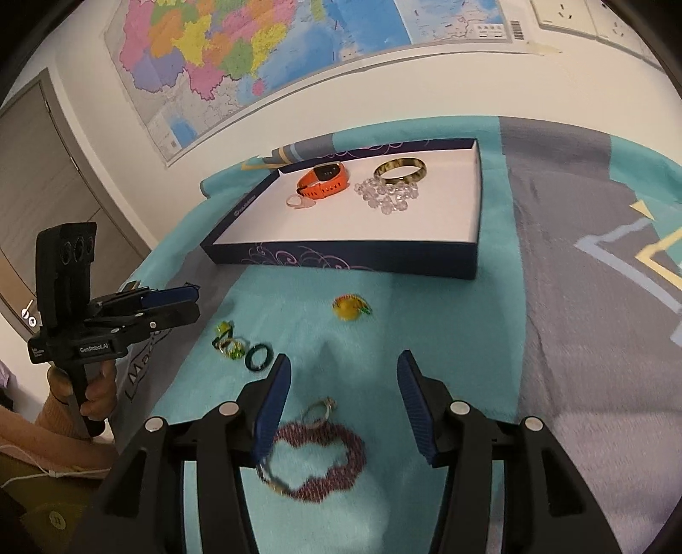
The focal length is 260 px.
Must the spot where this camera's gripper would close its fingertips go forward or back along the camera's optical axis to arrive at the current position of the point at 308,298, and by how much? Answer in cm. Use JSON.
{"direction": "forward", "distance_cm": 7.1}

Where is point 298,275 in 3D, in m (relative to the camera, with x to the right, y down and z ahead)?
(-0.039, -0.017, 0.224)

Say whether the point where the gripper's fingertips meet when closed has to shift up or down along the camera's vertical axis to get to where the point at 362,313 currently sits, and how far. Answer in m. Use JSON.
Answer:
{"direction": "up", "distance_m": 0.024}

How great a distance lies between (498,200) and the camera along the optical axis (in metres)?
0.196

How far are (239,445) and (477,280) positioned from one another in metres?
0.159

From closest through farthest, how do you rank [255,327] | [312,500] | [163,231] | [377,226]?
[312,500]
[255,327]
[377,226]
[163,231]

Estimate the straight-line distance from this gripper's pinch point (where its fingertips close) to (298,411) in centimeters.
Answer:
4.4

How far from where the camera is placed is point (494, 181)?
213 mm

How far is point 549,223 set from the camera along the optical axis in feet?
0.518

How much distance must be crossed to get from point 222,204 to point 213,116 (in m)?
0.217

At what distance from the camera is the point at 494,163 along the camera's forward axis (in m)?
0.230

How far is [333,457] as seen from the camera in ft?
0.381

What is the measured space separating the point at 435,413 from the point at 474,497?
35mm

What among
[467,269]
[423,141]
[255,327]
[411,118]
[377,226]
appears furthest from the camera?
[411,118]

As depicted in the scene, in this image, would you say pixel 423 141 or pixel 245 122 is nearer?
pixel 423 141

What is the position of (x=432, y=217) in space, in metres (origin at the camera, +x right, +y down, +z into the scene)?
(0.077, -0.067, 0.210)

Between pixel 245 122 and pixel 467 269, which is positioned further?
pixel 245 122

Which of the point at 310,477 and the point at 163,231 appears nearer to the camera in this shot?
the point at 310,477

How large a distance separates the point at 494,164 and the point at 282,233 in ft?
0.831

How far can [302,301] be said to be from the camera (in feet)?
0.657

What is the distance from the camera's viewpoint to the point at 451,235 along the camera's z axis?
0.619 ft

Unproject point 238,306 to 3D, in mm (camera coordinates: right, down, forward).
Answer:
(-98, 11, 228)

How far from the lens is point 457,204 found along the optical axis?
8.25 inches

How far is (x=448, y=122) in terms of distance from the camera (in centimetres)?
27.4

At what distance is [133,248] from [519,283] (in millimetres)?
1634

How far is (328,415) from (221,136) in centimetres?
60.3

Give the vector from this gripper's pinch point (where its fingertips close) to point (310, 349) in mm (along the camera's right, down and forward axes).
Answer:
(-22, -1, 39)
